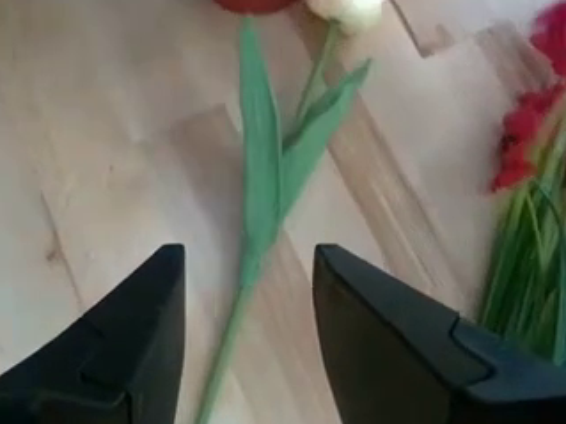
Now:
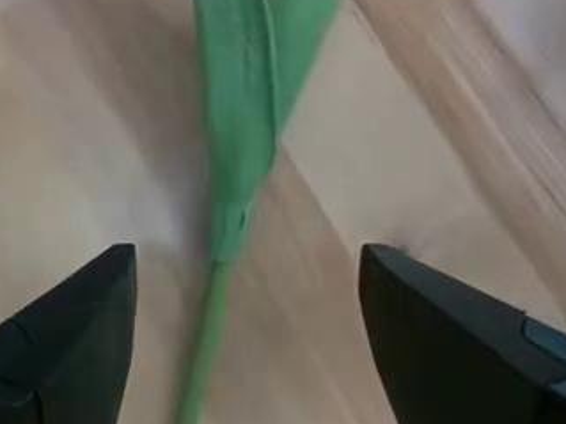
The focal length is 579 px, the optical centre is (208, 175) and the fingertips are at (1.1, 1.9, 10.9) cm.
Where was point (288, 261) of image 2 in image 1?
[281, 292]
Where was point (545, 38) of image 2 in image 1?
[430, 183]
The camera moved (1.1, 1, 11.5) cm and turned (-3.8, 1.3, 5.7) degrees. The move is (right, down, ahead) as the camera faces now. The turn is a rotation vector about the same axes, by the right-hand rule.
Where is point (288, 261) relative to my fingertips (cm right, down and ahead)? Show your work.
Match in image 1: (281, 292)
Lens distortion: small, but the point shifts too little to triangulate reliably
Estimated depth ≈ 12.6 cm
Right of the camera = (x - centre x) * depth / focal length = (288 - 208) * 12.6 / 579 = 1.7 cm
Down from the camera = (y - centre y) * depth / focal length = (261 - 175) * 12.6 / 579 = 1.9 cm
From the fingertips = (right, down, depth) - fingertips = (1.7, 1.9, 12.6) - (1.1, 1.9, 10.9) = (0.6, 0.0, 1.7) cm
Would the fingertips close on that exact spot? no
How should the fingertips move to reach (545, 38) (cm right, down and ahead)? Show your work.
Match in image 1: (430, 183)
Lens distortion: small
Without the rotation = (430, 183) rotated by (3.8, -1.3, -5.7) degrees = (413, 123)
Disparity in x = 413 - 545 = -132 px
Pixels from centre = 413 - 208 = 205 px
Depth = (focal length * move right - pixels from centre * move ahead) / disparity = (579 * 1.1 - 205 * 11.5) / (-132) = (636.9 - 2357.5) / (-132) = -1720.6 / (-132) = 13.0 cm
Right of the camera = (x - centre x) * depth / focal length = (545 - 208) * 13.0 / 579 = 7.6 cm
Down from the camera = (y - centre y) * depth / focal length = (38 - 175) * 13.0 / 579 = -3.1 cm
From the fingertips = (right, down, depth) - fingertips = (7.6, -3.1, 13.0) - (1.1, 1.9, 10.9) = (6.5, -5.0, 2.1) cm
Would the fingertips close on that exact spot? no
